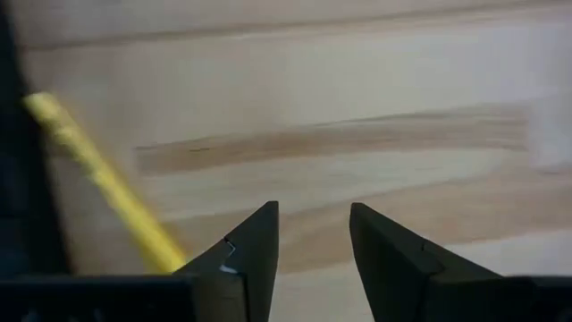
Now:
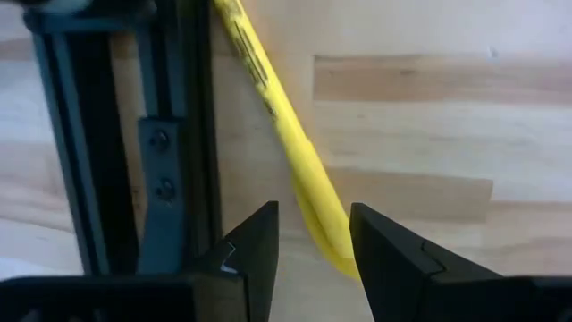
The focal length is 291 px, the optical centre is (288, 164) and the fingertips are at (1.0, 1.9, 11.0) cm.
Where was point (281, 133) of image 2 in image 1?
[116, 205]
